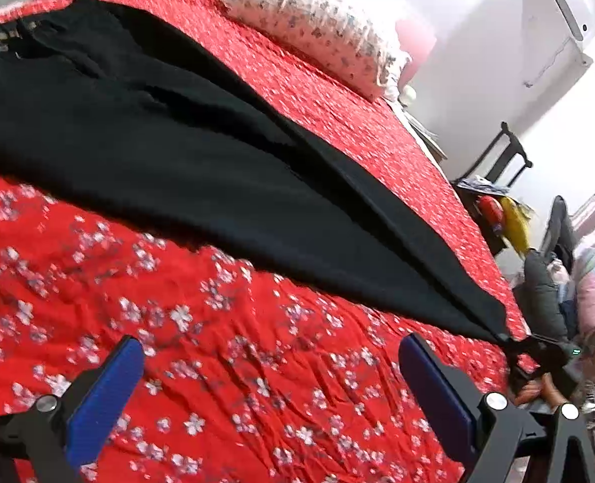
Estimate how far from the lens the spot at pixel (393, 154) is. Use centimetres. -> 79 centimetres.
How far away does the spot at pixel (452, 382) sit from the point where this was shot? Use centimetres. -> 8 centimetres.
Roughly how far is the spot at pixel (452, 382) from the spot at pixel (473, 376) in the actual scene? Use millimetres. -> 294 millimetres.
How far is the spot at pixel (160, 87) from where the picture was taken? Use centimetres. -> 27 centimetres.
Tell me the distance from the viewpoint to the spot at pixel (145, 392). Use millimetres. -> 119 millimetres.
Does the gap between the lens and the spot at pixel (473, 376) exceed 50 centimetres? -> No.
